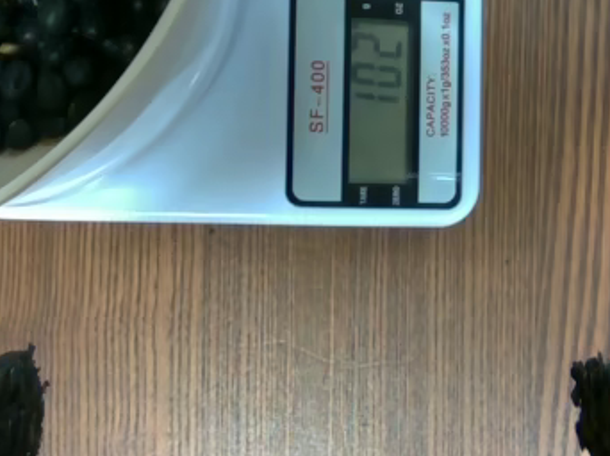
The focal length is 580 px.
The side offset from the fingertips to the white scale @ (313, 122) works out to 3 mm left.
The white scale @ (313, 122) is at a depth of 178 mm.
